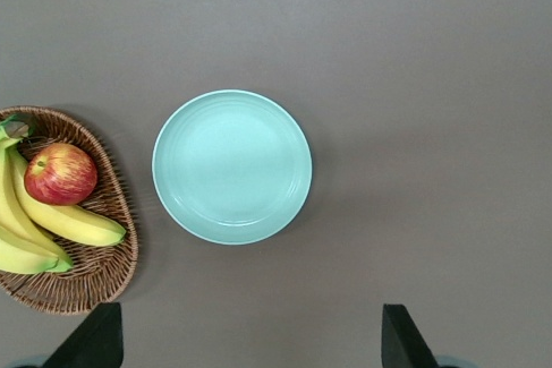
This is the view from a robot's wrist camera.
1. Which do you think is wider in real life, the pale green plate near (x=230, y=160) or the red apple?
The pale green plate
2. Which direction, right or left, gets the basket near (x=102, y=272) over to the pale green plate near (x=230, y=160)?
Right
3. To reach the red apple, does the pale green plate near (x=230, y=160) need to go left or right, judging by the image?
Left
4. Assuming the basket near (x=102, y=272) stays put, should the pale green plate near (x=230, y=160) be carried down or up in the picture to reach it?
Down
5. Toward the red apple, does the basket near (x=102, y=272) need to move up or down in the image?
Up
